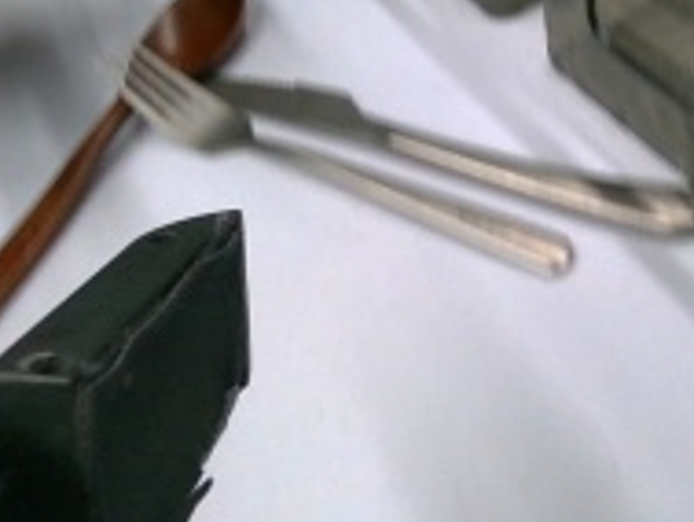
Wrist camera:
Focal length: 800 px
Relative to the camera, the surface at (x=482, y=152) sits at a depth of 260 millimetres.
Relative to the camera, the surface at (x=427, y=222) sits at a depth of 254 millimetres.
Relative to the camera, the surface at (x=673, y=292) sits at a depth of 214 millimetres.
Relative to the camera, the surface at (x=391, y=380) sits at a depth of 223 millimetres.
